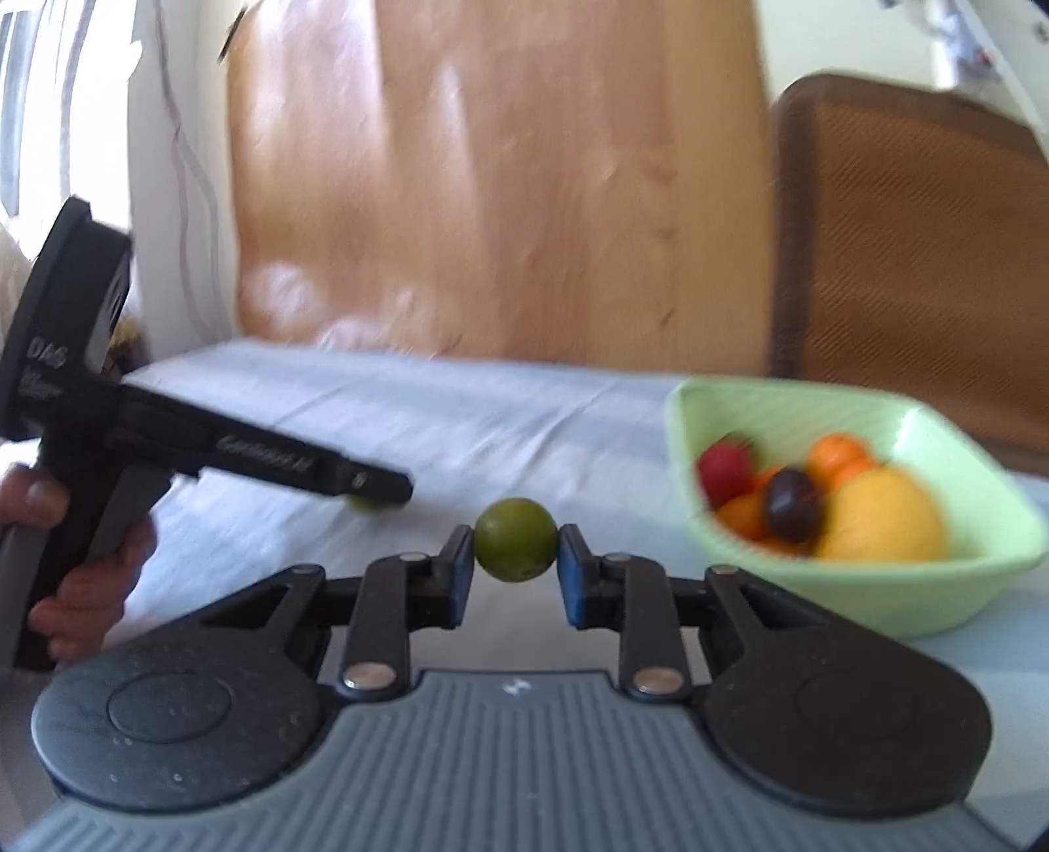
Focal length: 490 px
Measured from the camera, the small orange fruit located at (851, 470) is 20 centimetres away.
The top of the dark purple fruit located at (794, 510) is 6 centimetres above the table.
